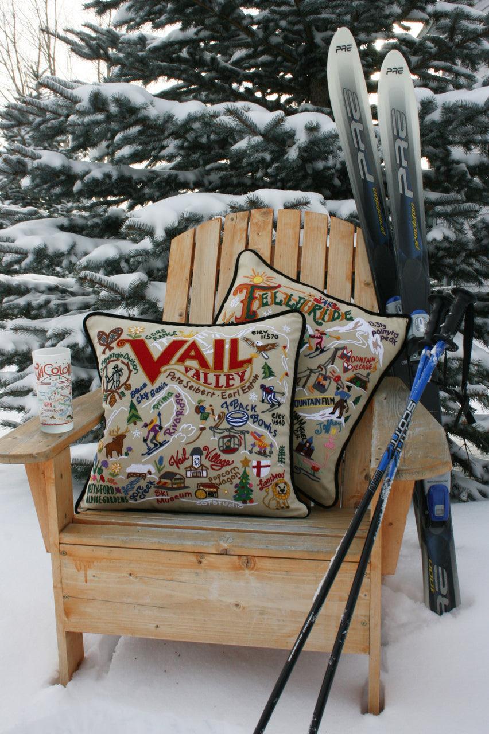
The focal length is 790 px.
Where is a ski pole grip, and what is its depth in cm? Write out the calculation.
Location: (455, 317)
Edges: (446, 348), (465, 288)
Apparent size = √((465 − 446)² + (348 − 288)²) = 63 px
Real size ≈ 12.2 cm
Distance = focal length × real size ÷ apparent size = 790 × 12.2 ÷ 63 = 153.0 cm
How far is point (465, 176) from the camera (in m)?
2.725
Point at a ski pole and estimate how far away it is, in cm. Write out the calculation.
Location: (368, 545)
Edges: (309, 733), (438, 342)
Apparent size = √((438 − 309)² + (733 − 342)²) = 412 px
Real size ≈ 70.9 cm
Distance = focal length × real size ÷ apparent size = 790 × 70.9 ÷ 412 = 135.9 cm
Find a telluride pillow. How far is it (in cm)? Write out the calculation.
Location: (321, 364)
Edges: (253, 252), (337, 498)
Apparent size = √((337 − 253)² + (498 − 252)²) = 260 px
Real size ≈ 61.2 cm
Distance = focal length × real size ÷ apparent size = 790 × 61.2 ÷ 260 = 186.0 cm
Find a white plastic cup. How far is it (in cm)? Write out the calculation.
Location: (54, 388)
Edges: (50, 347), (57, 432)
Apparent size = √((57 − 50)² + (432 − 347)²) = 85 px
Real size ≈ 17.6 cm
Distance = focal length × real size ÷ apparent size = 790 × 17.6 ÷ 85 = 163.6 cm
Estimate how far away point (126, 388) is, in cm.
172.2
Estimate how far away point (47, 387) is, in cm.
162.3
